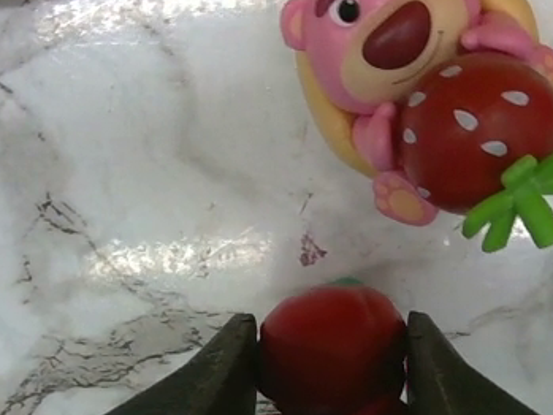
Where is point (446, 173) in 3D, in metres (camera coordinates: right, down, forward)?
(0.029, -0.006, 0.105)

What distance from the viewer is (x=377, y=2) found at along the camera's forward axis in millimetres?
116

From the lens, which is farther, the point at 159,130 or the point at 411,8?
the point at 159,130

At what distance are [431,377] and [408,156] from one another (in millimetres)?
40

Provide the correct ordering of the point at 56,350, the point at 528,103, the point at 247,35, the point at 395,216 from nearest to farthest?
the point at 528,103 < the point at 395,216 < the point at 247,35 < the point at 56,350

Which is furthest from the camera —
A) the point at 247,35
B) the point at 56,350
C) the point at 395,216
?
the point at 56,350

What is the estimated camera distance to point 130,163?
0.170 meters

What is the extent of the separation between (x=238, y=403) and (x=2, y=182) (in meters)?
0.098

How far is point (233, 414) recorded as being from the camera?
0.115m

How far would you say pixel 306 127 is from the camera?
0.523ft

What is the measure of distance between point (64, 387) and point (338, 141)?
114mm

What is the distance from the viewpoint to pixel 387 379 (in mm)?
131

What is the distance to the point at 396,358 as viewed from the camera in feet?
0.436

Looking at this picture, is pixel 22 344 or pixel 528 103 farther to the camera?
pixel 22 344

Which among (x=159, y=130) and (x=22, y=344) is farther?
(x=22, y=344)

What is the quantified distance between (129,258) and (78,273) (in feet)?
0.051

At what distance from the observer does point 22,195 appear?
177 mm

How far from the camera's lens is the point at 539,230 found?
0.102 metres

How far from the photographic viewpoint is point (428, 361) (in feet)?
0.353

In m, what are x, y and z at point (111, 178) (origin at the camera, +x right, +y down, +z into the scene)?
(-0.043, -0.007, 0.172)

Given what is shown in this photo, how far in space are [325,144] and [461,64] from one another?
0.057m

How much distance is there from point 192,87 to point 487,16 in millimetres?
75

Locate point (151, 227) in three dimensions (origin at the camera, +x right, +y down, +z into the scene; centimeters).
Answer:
(-3.3, 0.6, 17.3)
